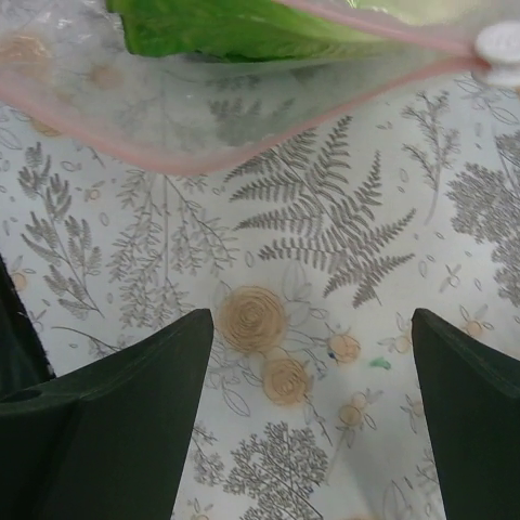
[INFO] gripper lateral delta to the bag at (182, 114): 8.1 cm left
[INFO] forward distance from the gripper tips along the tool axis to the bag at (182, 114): 15.9 cm
